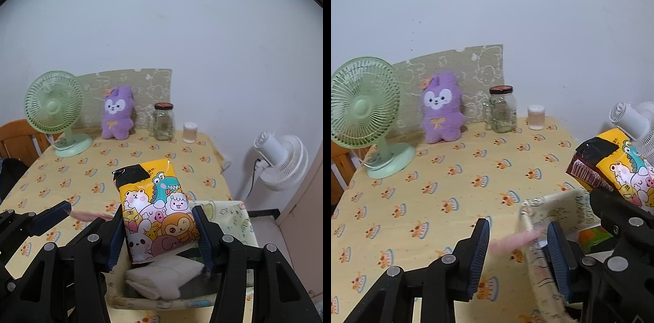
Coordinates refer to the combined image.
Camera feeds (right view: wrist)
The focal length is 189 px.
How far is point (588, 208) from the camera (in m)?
0.243
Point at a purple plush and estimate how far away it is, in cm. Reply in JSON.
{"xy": [441, 109], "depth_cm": 49.9}
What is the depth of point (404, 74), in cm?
47.6
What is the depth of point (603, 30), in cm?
51.1
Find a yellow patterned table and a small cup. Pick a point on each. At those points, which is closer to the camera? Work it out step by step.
Yellow patterned table: at (441, 182), depth: about 39.8 cm
Small cup: at (536, 117), depth: about 56.6 cm
Comparison: 39.8 < 56.6
Closer: yellow patterned table
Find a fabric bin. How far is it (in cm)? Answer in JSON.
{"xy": [545, 268], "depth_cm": 15.0}
